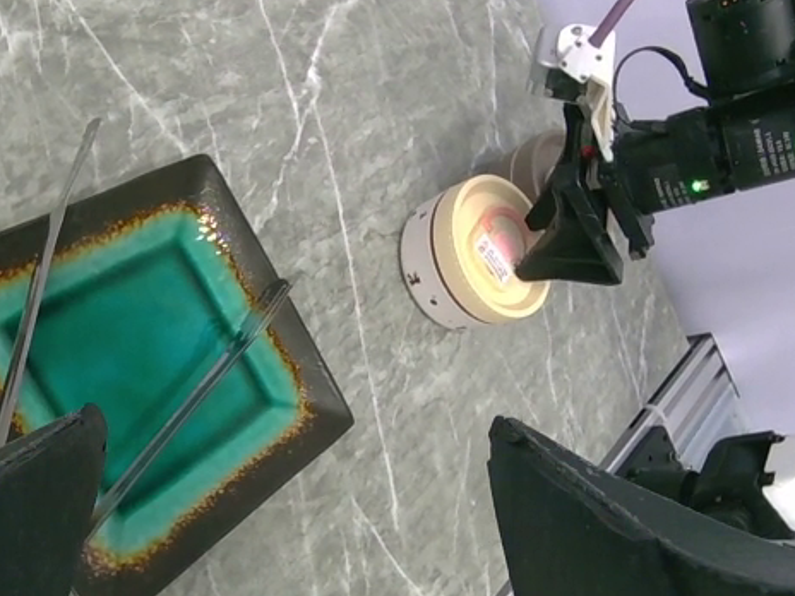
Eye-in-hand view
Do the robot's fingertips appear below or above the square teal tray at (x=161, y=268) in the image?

below

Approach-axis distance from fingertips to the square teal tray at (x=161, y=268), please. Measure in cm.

21.6

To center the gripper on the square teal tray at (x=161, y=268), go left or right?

left

